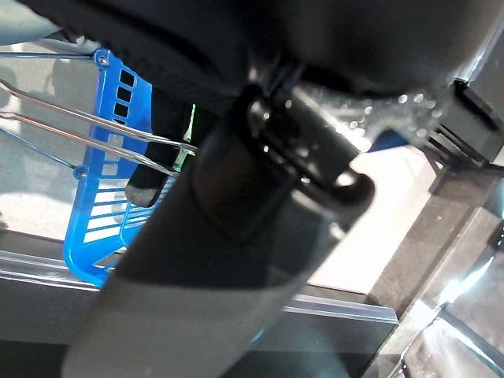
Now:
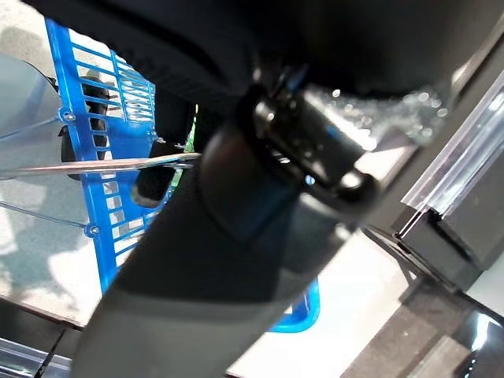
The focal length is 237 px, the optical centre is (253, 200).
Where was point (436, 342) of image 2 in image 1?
[470, 215]
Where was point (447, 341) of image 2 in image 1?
[480, 211]
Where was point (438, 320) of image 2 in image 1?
[468, 198]
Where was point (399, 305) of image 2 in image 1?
[429, 196]
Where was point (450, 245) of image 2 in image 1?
[475, 116]
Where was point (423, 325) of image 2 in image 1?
[454, 206]
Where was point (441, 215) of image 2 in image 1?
[465, 84]
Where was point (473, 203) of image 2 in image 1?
[493, 68]
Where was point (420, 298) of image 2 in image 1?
[448, 185]
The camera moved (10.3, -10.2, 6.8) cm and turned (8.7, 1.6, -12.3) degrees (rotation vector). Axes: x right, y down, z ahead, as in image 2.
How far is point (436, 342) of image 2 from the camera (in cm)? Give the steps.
Match in image 1: (470, 215)
Lens distortion: small
Corrected for the turn = (470, 215) rotated by (-8.7, -1.6, 12.3) degrees = (454, 297)
Shift in y = 297 - 342 = -45 px
Pixels from centre = 297 - 200 = 97 px
Depth = (focal length * move down - pixels from centre * move ahead) / shift = (237 * (-10.2) - 97 * 6.8) / (-45) = (-2417.4 - 659.6) / (-45) = -3077 / (-45) = 68.4 cm
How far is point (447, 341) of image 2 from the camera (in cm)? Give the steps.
Match in image 1: (480, 211)
Lens distortion: small
Corrected for the turn = (480, 211) rotated by (-8.7, -1.6, 12.3) degrees = (464, 295)
Shift in y = 295 - 341 = -46 px
Pixels from centre = 295 - 200 = 95 px
Depth = (focal length * move down - pixels from centre * move ahead) / shift = (237 * (-10.2) - 95 * 6.8) / (-46) = (-2417.4 - 646) / (-46) = -3063.4 / (-46) = 66.6 cm
